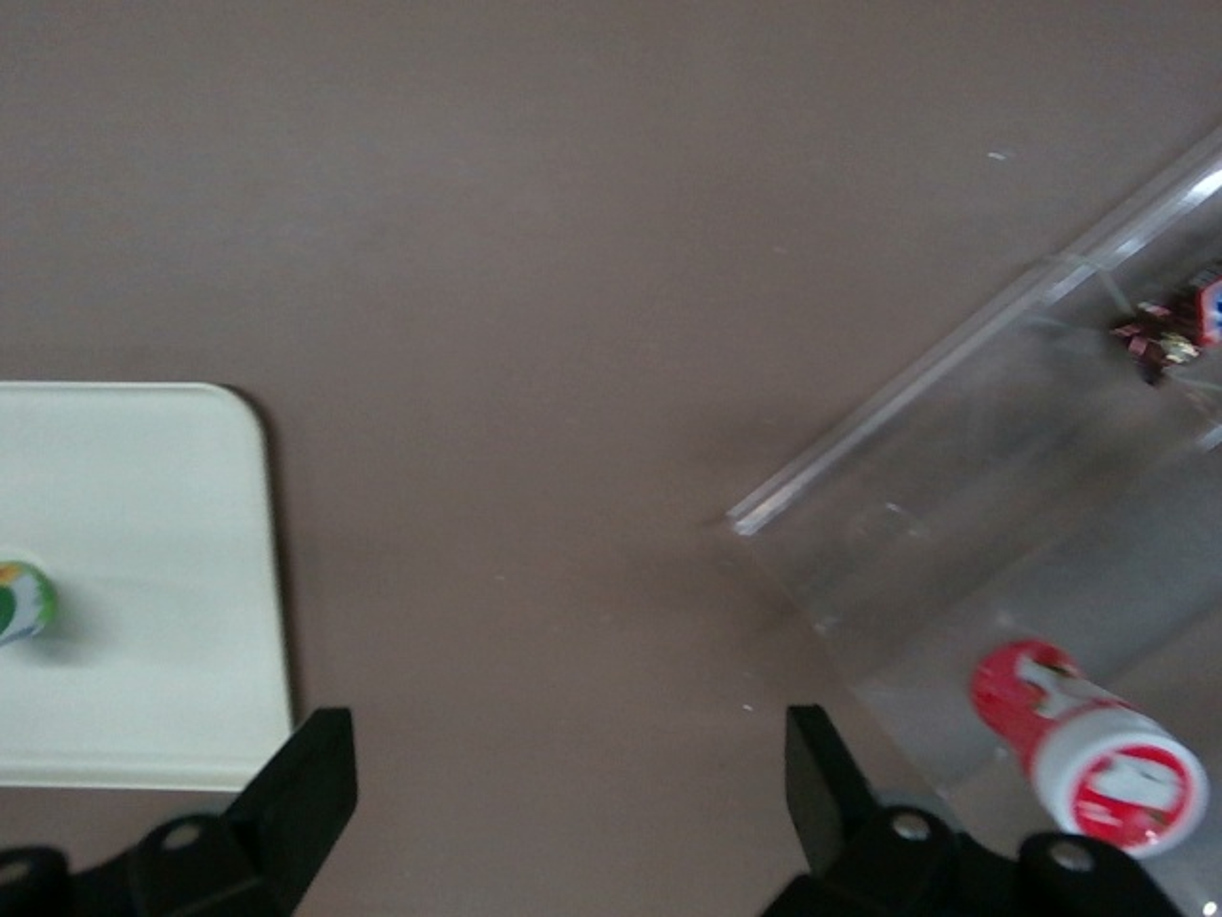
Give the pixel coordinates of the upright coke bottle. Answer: I can't tell, because I don't see any upright coke bottle.
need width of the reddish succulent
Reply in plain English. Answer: No reddish succulent in view, so I can't say.
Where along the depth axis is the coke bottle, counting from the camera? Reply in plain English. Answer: I can't spot any coke bottle.
